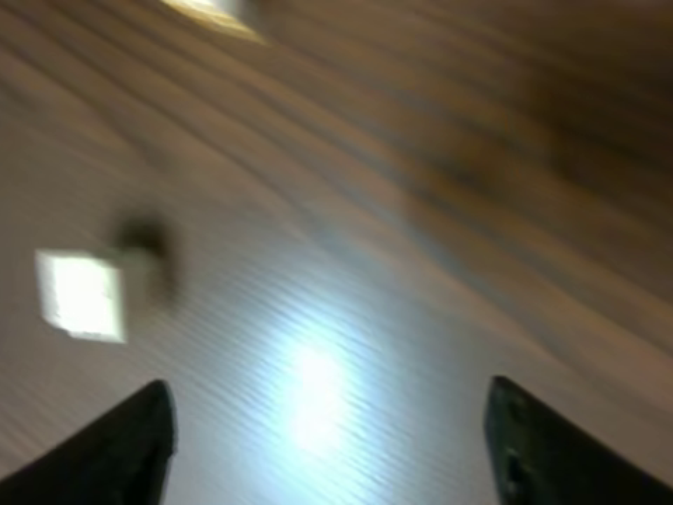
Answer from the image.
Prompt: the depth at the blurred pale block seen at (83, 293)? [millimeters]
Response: about 176 mm

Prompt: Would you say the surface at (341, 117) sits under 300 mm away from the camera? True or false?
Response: true

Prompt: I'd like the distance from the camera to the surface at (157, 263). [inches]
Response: about 7.9 in

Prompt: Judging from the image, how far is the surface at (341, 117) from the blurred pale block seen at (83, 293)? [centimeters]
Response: about 12.2 cm

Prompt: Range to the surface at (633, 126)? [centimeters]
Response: about 14.3 cm

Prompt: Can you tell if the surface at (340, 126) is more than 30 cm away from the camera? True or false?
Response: false

